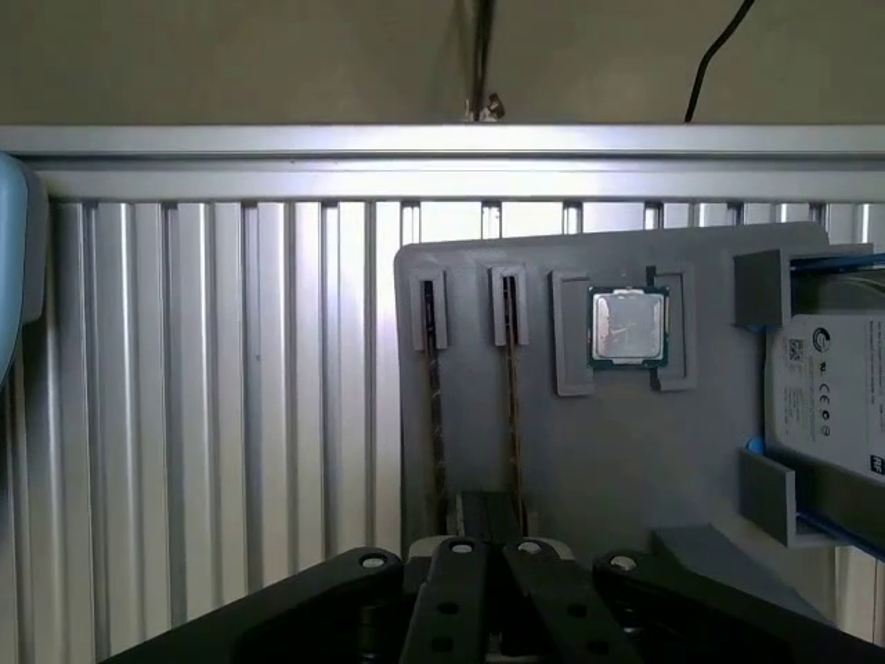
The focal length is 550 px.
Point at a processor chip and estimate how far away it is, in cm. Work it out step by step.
Pixel: (628, 317)
Opposite edges: (589, 327), (667, 327)
Span in pixels = 667 - 589 = 78 px
Actual span: about 3.5 cm
Depth = focal length * actual span / span in pixels = 550 * 3.5 / 78 = 24.7 cm
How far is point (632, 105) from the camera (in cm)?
69.3
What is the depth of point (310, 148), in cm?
26.4
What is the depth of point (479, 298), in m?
0.26
